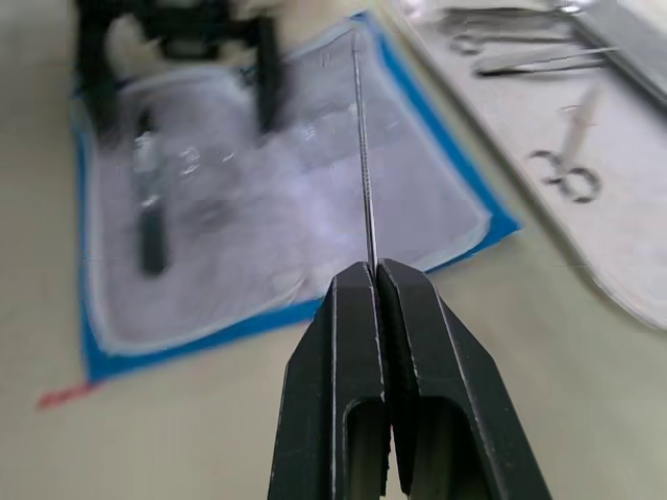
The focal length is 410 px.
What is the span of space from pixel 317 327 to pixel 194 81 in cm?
21.2

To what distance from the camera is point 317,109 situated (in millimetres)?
230

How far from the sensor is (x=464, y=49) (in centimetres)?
26.6

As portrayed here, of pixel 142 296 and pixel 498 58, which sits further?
pixel 498 58

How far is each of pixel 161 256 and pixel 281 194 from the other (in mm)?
62

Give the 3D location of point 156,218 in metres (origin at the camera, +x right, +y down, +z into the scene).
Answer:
(-0.081, -0.013, 0.188)

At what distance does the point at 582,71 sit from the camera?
25.9 centimetres

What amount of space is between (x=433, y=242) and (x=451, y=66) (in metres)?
0.134

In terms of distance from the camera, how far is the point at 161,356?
0.155 metres

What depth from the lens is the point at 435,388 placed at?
57 millimetres

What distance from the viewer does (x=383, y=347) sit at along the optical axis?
64 millimetres

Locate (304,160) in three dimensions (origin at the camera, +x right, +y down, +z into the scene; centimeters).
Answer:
(-1.4, -4.4, 21.0)

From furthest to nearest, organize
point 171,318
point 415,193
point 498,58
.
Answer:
point 498,58, point 415,193, point 171,318

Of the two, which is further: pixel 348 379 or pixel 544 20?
pixel 544 20

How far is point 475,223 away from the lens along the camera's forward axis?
0.642 feet

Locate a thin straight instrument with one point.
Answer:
(363, 156)

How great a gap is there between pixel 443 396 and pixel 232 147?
0.604 feet

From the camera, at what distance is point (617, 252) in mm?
194
